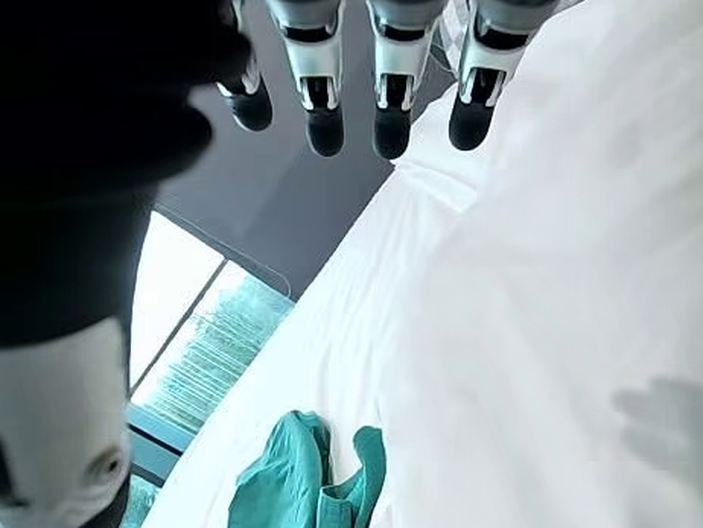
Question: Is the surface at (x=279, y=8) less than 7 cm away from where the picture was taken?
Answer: no

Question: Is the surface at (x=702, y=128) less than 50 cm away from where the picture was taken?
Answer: yes

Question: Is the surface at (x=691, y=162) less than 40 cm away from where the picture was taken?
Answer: yes

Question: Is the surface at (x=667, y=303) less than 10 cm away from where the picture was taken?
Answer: no

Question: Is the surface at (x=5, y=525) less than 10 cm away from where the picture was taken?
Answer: yes

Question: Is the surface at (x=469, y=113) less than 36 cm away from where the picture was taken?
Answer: yes

